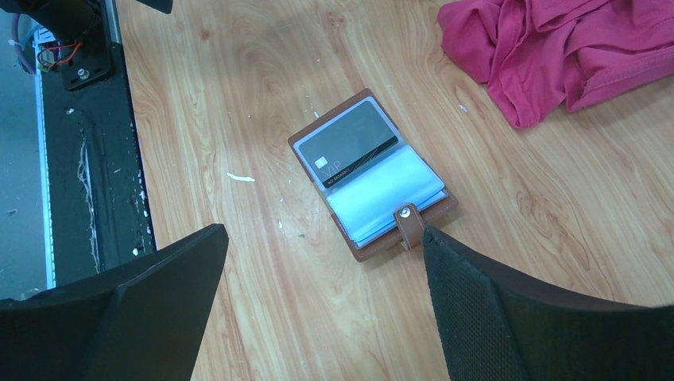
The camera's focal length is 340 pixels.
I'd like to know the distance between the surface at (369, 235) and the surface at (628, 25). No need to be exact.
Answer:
0.30 m
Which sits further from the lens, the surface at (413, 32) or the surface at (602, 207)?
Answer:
The surface at (413, 32)
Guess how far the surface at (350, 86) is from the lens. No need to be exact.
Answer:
0.38 m
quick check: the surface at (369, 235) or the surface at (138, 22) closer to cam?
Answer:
The surface at (369, 235)
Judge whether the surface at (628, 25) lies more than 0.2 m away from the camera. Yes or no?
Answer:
Yes
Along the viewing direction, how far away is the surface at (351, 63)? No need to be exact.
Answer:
0.38 m
